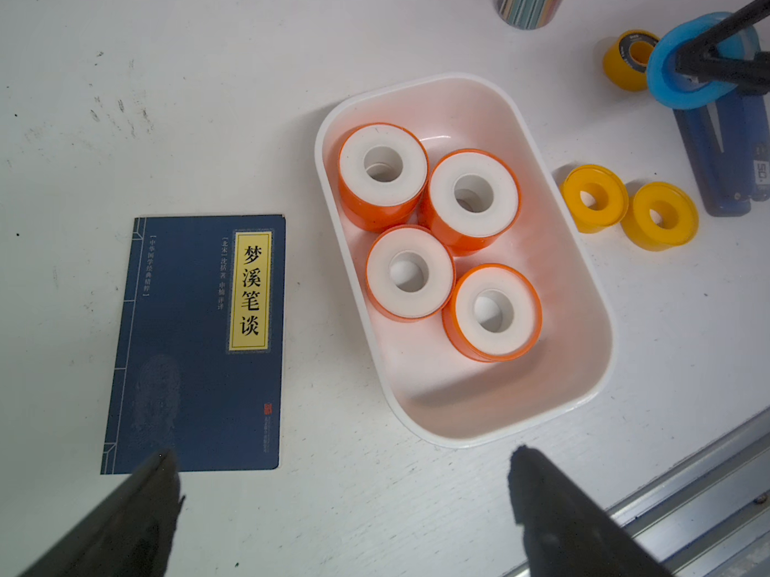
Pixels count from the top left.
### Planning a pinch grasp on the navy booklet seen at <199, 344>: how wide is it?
Approximately 12.8cm

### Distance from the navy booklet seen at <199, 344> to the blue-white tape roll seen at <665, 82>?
Approximately 39.5cm

